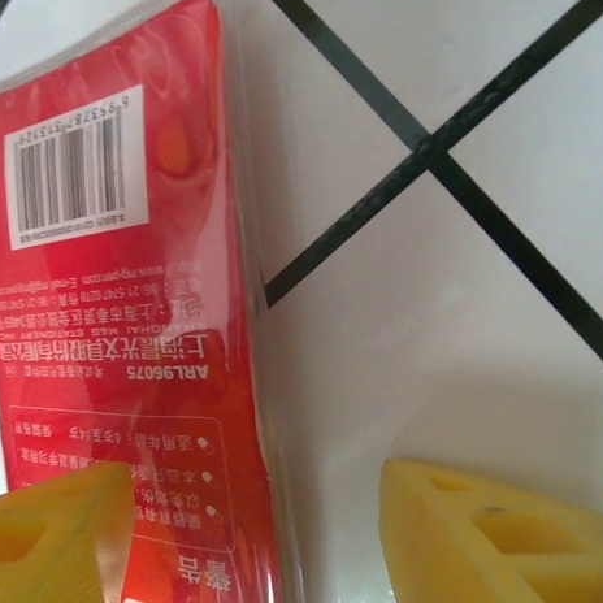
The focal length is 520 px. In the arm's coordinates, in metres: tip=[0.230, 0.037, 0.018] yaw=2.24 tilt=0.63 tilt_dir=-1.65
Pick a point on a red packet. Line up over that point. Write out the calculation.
Red packet: pixel (129, 304)
Where the gripper would land: (256, 486)
Offset right in the image ≈ -0.026 m
Offset up in the image ≈ 0.033 m
Image right, in the arm's axes = (cos(yaw), sin(yaw)) = (cos(2.24), sin(2.24)) = (-0.620, 0.784)
Image up, in the arm's axes = (-sin(yaw), cos(yaw)) = (-0.784, -0.620)
Move = offset right · image right + offset up · image up = -0.026 · (-0.620, 0.784) + 0.033 · (-0.784, -0.620) = (-0.010, -0.041) m
Target = tip + move = (0.230, 0.037) + (-0.010, -0.041) = (0.220, -0.004) m
Length of the move = √((-0.010)² + (-0.041)²) = 0.042 m
Lined up before the move (within 0.02 m)? 0.042 ≥ 0.02, so no
